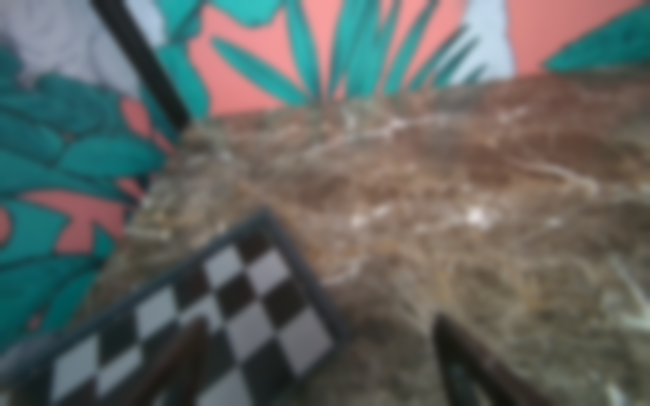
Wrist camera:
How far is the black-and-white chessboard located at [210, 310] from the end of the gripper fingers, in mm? Approximately 112 mm
